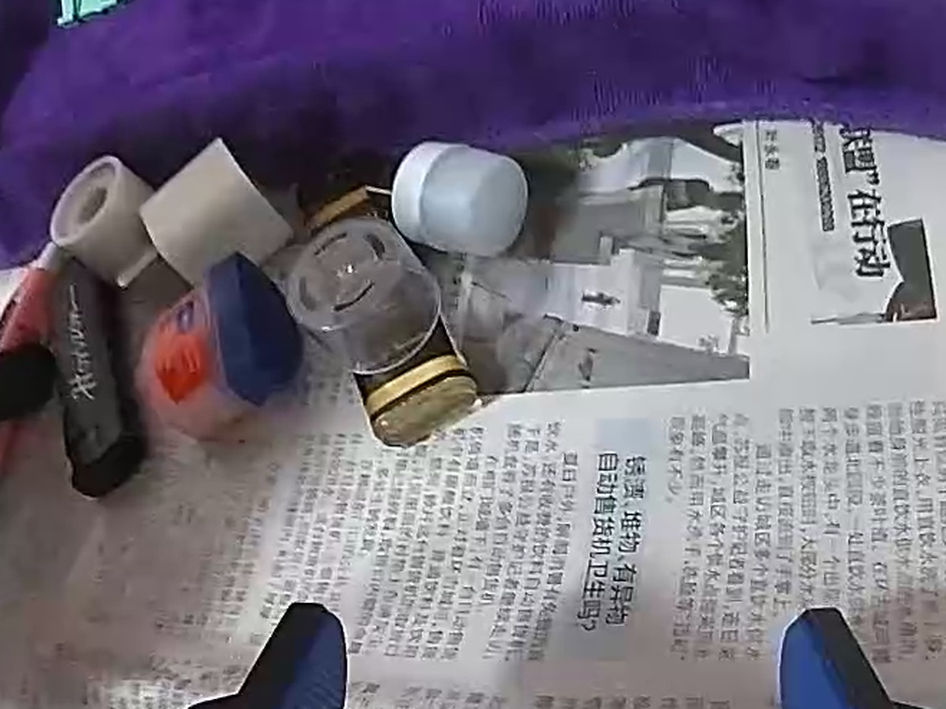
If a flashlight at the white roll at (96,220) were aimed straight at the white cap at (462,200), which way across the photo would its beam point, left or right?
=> Right.
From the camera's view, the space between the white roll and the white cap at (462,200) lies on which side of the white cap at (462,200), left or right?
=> Left.
